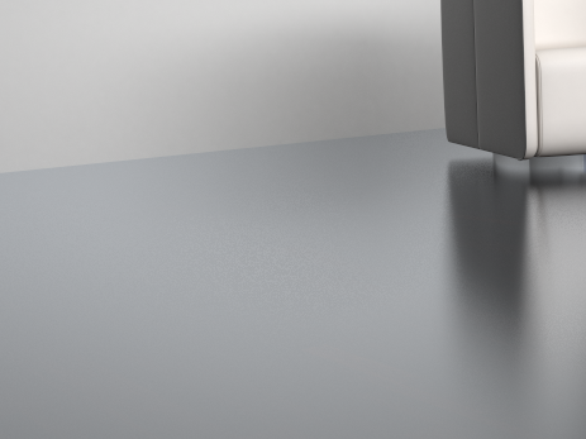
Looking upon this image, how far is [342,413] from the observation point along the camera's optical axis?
1.27m

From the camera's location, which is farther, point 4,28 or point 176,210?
point 4,28

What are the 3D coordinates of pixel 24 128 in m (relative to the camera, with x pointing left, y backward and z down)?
(1.06, -4.43, -0.36)

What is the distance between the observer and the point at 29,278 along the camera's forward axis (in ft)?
7.10

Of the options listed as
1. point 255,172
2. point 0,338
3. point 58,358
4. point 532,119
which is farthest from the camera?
point 255,172

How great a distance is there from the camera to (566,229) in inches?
94.5

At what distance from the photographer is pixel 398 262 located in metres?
2.13

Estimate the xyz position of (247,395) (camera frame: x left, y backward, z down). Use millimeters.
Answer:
(55, -1352, 211)

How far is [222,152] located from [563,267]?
295cm

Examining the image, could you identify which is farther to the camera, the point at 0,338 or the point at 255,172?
the point at 255,172

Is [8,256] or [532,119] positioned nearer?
[8,256]

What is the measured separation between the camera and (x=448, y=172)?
360 centimetres

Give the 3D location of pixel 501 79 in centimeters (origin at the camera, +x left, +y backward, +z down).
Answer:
(-66, -350, -44)

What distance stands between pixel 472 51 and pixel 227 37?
144 cm

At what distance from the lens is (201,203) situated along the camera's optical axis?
3.16 meters

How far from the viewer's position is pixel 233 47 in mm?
4903

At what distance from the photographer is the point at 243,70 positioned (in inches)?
194

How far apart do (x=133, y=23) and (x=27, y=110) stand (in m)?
0.59

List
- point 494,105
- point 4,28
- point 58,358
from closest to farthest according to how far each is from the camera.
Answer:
point 58,358 → point 494,105 → point 4,28

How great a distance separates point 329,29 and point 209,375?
12.8 ft

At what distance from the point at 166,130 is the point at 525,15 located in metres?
1.93

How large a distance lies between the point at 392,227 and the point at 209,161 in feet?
6.49

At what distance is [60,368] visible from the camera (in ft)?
4.97
